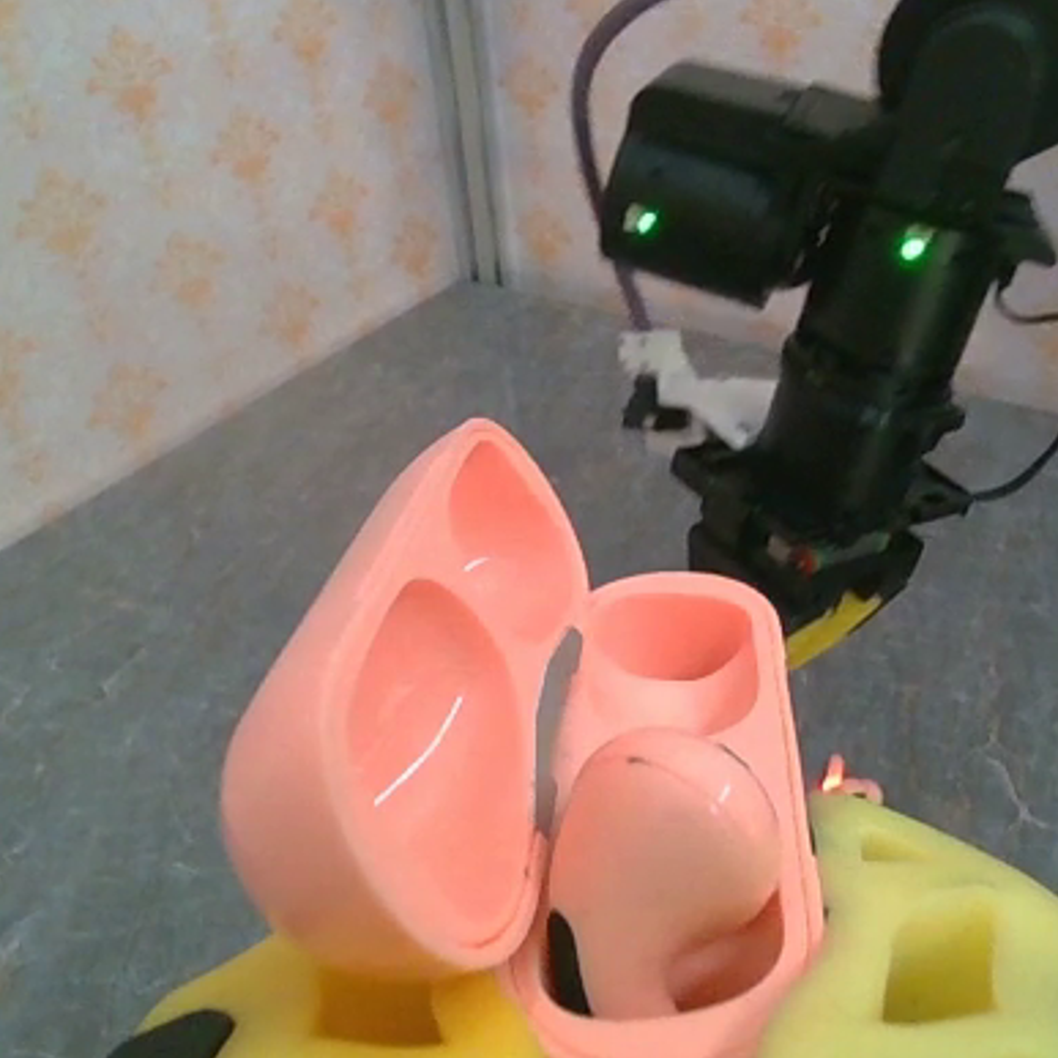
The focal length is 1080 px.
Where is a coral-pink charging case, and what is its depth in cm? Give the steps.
Pixel: (381, 753)
Endpoints: (302, 626), (812, 949)
Span in pixels = sqrt((812 - 302)**2 + (949 - 626)**2) = 604 px
Actual span ~ 3.8 cm
Depth = focal length * actual span / span in pixels = 1080 * 3.8 / 604 = 6.8 cm
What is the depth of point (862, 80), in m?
0.720
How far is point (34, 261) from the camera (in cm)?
61.3
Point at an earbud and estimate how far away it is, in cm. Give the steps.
Pixel: (668, 835)
Endpoints: (550, 873), (777, 873)
Span in pixels = 777 - 550 = 227 px
Actual span ~ 1.5 cm
Depth = focal length * actual span / span in pixels = 1080 * 1.5 / 227 = 7.1 cm
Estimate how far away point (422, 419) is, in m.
0.726
